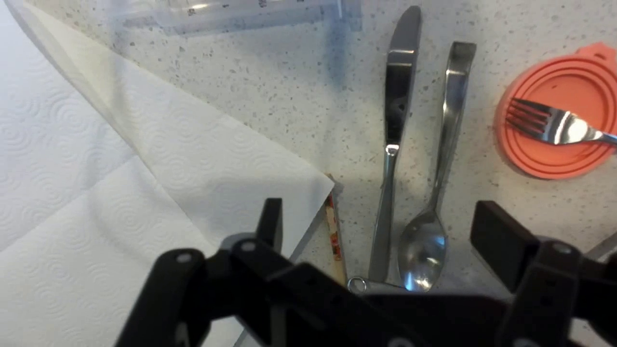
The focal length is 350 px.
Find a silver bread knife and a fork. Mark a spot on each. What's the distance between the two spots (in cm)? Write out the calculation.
Silver bread knife: pixel (406, 37), depth ≈ 26.1 cm
Fork: pixel (547, 123), depth ≈ 26.5 cm
Offset across the image ≈ 12.4 cm
Depth offset = 26.5 - 26.1 = 0.4 cm
Distance = √(offset across the image² + depth offset²) = √(12.4² + 0.4²) = 12.4 cm
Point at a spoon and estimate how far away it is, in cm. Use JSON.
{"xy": [422, 245], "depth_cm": 28.8}
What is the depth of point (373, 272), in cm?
31.8
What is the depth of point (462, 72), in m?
0.267
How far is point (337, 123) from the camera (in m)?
0.287
